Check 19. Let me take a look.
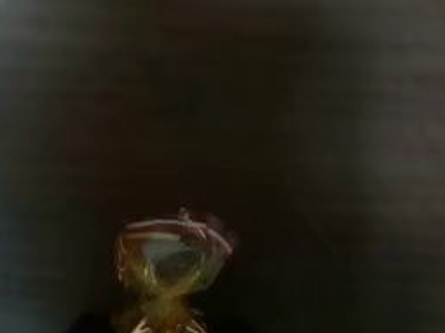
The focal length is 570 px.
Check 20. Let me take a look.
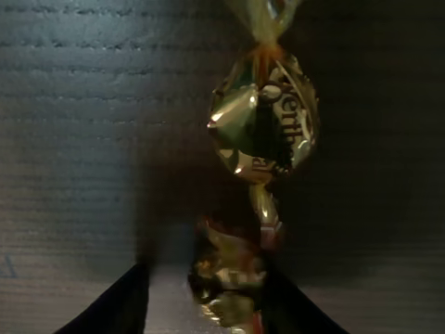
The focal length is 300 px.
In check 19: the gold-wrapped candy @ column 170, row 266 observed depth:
3.5 inches
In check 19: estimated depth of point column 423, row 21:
3.6 inches
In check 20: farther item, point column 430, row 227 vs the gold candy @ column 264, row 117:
point column 430, row 227
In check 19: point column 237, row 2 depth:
3.4 inches
